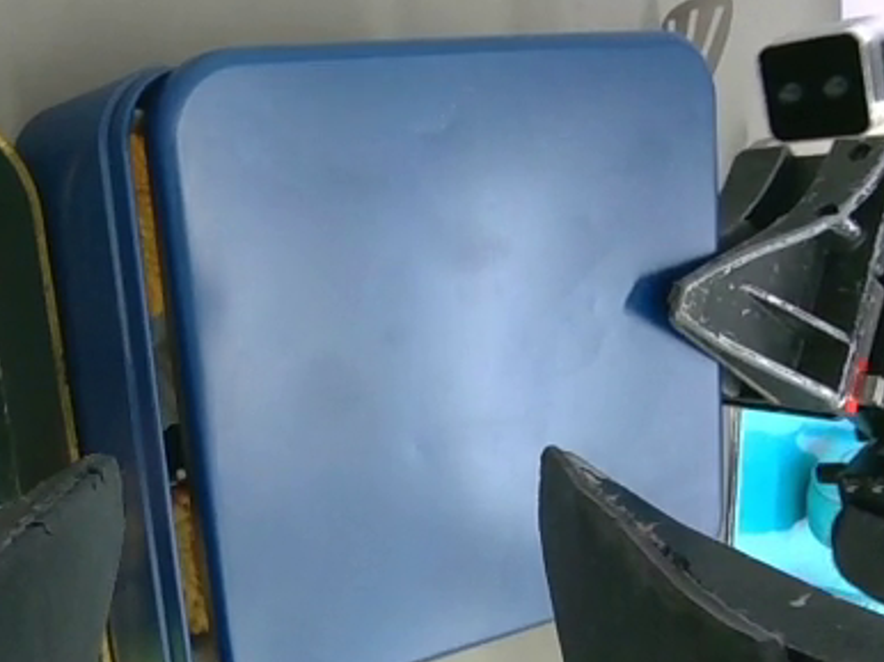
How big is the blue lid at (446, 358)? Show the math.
Actual size ≈ 17.4 cm
Endpoints: (427, 44), (465, 643)
Apparent size = sqrt((465 - 427)^2 + (643 - 44)^2) = 600 px
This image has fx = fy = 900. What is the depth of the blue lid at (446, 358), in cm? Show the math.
Depth = focal length * actual size / apparent size = 900 * 17.4 / 600 = 26.1 cm
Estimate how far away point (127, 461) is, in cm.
23.0
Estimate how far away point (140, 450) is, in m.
0.225
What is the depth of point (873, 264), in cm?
30.5
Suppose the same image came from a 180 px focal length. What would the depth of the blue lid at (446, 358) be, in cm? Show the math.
Depth = focal length * actual size / apparent size = 180 * 17.4 / 600 = 5.2 cm
